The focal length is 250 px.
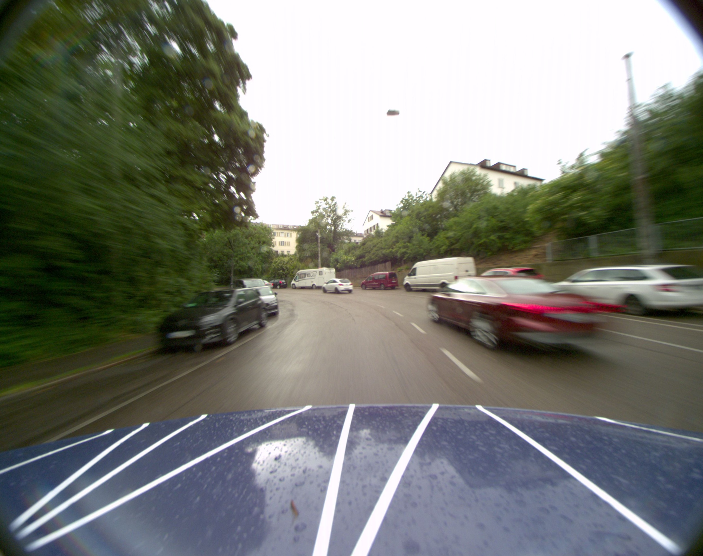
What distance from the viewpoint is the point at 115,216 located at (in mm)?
5442

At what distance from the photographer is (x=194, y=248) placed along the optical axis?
41.9 ft

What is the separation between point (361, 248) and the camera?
42.1 metres

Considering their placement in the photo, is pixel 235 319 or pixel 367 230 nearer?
pixel 235 319

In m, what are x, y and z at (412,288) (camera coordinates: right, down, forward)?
(5.14, 0.64, 21.43)

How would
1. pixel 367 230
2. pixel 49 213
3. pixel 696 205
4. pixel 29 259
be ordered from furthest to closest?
pixel 367 230, pixel 696 205, pixel 29 259, pixel 49 213

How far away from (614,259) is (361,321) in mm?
12553

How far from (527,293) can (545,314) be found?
1.98ft

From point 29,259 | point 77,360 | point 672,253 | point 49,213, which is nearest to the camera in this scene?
point 49,213

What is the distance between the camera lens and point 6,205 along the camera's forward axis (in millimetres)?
4447

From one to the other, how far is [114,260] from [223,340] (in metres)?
3.71

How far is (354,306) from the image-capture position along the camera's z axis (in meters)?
14.4

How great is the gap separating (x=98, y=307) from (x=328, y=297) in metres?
15.0

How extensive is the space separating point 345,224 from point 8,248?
7428 centimetres

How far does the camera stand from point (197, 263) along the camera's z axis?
1297 cm

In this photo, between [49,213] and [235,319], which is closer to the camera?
[49,213]

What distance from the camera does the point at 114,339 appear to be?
7.06 metres

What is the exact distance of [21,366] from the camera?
5072 millimetres

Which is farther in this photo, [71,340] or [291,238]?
[291,238]

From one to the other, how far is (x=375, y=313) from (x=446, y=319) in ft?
14.7

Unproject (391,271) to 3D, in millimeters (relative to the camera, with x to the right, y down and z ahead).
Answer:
(5036, -1202, 31915)

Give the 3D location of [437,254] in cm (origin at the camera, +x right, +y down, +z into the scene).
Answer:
(994, -310, 2885)

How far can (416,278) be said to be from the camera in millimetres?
20760
